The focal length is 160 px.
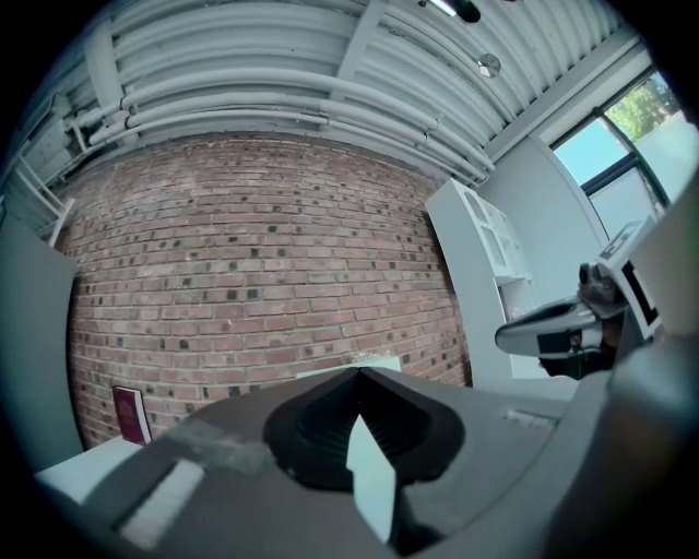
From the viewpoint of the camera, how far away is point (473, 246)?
744mm

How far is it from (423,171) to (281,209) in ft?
4.669

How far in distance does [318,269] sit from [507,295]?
1455 mm

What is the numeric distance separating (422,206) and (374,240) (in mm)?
602

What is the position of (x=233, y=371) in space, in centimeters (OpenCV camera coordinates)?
(-42.1, 31.0, 45.6)

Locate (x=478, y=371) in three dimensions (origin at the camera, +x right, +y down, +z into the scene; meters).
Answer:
(0.670, 0.480, 0.697)

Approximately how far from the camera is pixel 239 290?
1.796 ft

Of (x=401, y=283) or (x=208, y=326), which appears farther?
(x=401, y=283)

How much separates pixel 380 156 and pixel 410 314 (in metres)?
1.294

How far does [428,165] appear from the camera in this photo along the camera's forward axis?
53.48 inches

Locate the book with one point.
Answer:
(130,414)

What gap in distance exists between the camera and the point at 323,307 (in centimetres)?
64.6

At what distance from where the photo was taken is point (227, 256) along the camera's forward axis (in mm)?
565

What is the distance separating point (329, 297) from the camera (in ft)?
2.186

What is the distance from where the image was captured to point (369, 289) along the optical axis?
74.4cm

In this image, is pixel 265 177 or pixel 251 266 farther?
pixel 265 177

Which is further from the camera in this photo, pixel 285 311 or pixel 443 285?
pixel 443 285

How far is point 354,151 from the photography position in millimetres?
1082
